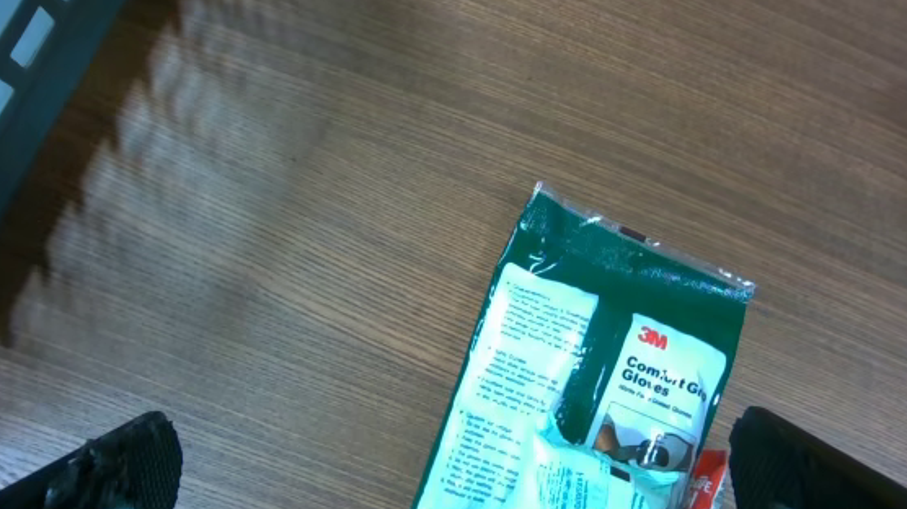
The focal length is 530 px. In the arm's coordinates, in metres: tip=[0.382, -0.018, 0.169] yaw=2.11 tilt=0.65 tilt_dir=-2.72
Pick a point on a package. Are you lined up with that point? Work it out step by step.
Package: pixel (606, 341)
Where the gripper would land if lowered straight down: (422, 387)
Gap right in the picture ≈ 0.092 m
Gap up in the picture ≈ 0.024 m
Picture right, in the arm's axes = (cos(yaw), sin(yaw)) = (cos(2.11), sin(2.11)) = (-0.513, 0.858)
Picture up, in the arm's axes = (-sin(yaw), cos(yaw)) = (-0.858, -0.513)
Move = gap right * picture right + gap up * picture up = 0.092 * (-0.513, 0.858) + 0.024 * (-0.858, -0.513) = (-0.068, 0.067) m
Target = tip + move = (0.382, -0.018) + (-0.068, 0.067) = (0.314, 0.049) m
Distance to move = sqrt((-0.068)^2 + 0.067^2) = 0.095 m
Lined up (within 0.02 m)? 0.095 >= 0.02, so no
